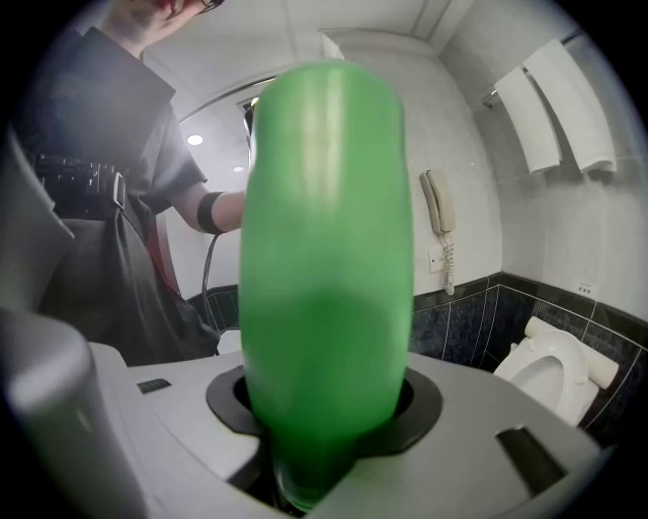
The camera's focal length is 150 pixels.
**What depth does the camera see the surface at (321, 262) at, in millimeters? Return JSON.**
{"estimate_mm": 46}

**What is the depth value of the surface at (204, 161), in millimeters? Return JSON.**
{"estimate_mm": 1139}

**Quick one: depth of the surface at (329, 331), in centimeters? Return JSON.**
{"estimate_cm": 4.5}

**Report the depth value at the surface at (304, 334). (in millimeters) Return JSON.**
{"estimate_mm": 45}

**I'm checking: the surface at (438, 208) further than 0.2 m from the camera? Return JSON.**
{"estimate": true}

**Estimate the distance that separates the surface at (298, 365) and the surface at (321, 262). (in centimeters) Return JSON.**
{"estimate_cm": 3.6}

